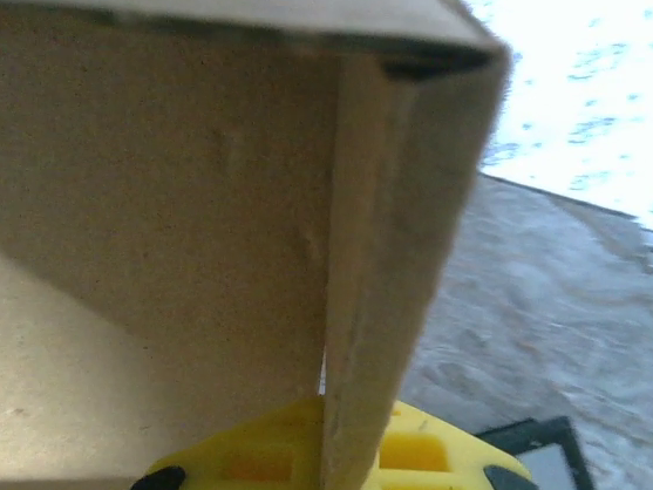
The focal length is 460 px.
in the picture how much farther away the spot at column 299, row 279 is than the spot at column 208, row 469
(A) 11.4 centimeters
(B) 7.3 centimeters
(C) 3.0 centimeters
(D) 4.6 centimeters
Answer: (C)
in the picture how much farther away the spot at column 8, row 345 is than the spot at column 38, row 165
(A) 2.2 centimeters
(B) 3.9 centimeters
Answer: (A)
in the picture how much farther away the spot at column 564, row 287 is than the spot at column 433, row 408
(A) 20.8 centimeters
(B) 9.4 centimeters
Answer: (B)
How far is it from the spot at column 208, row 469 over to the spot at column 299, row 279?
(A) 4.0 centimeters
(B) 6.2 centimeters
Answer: (A)
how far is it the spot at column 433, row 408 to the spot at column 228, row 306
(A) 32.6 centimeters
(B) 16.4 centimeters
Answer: (A)
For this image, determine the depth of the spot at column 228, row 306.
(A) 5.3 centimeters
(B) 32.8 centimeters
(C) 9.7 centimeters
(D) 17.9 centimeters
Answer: (C)
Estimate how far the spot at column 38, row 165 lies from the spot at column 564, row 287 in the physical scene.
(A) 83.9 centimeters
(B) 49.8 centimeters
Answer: (B)
